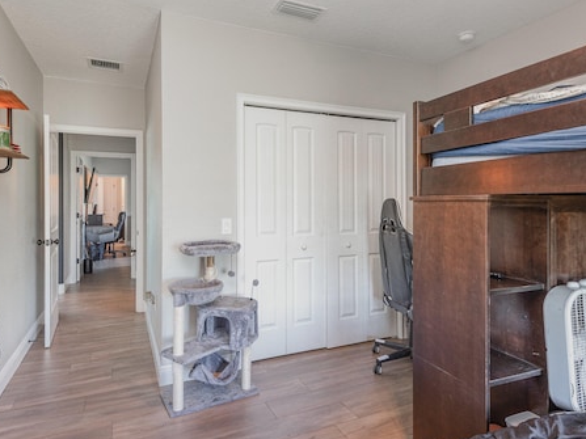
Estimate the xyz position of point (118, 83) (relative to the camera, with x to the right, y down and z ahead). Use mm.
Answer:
(-1987, -1562, 4125)

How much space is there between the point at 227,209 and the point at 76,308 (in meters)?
3.08

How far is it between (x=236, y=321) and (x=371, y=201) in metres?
1.71

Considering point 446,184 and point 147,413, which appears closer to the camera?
point 446,184

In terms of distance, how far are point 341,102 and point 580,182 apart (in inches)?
92.0

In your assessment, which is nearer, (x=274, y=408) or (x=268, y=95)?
(x=274, y=408)

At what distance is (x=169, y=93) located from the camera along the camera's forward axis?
2.63 metres

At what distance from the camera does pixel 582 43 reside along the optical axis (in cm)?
252

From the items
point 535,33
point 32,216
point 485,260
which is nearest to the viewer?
point 485,260

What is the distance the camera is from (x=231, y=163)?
112 inches

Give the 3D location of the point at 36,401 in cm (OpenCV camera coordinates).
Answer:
(-169, 119, 248)

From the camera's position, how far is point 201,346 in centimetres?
245

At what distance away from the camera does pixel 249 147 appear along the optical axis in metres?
2.95

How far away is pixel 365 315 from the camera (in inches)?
137

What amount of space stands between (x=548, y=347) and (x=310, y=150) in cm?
220

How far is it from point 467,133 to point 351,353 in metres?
2.31

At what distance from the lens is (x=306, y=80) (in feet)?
10.2

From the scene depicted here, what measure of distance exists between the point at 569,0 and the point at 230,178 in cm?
277

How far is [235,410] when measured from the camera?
236cm

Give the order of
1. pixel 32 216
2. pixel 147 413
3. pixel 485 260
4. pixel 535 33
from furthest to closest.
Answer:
1. pixel 32 216
2. pixel 535 33
3. pixel 147 413
4. pixel 485 260

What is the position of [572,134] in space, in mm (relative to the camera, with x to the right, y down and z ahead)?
(907, -279, 1164)

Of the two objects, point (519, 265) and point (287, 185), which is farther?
point (287, 185)

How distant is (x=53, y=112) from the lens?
3963 mm
